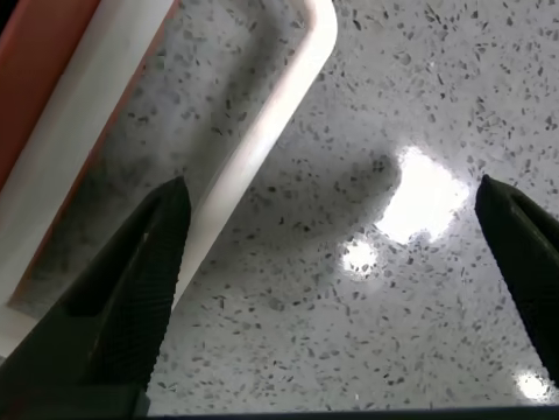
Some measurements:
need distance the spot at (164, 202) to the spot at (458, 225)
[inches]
5.2 inches.
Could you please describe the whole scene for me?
A pair of black gripper fingers reaches in from the left and right over a glossy grey surface with dark speckles. A white bar with a bent end runs diagonally by the left finger, next to a reddish-brown and white object at the upper left. Bright light reflects off the surface on the right.
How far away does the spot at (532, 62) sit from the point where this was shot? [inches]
6.2 inches.
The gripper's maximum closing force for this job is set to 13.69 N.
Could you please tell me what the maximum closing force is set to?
13.69 N
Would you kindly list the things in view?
A white bent bar, two black gripper fingers, a reddish-brown and white edged object, and a speckled grey surface with bright reflections.
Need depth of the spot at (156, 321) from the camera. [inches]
3.7 inches.
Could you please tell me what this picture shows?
It shows a white bar-shaped handle between a gripper's two dark fingers, above a shiny speckled grey surface.
